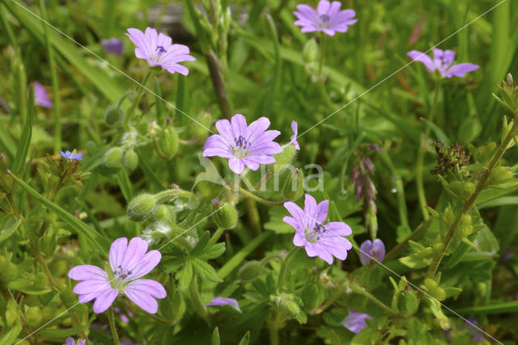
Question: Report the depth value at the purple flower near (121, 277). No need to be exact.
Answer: about 15 centimeters

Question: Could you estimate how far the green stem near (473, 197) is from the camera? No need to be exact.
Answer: about 16 centimeters

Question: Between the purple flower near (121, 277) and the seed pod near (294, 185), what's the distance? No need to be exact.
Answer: about 4 centimeters

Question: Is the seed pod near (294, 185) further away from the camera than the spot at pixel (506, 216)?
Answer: no

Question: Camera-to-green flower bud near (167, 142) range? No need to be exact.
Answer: about 18 centimeters

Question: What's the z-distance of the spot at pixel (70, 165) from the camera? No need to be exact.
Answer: about 16 centimeters

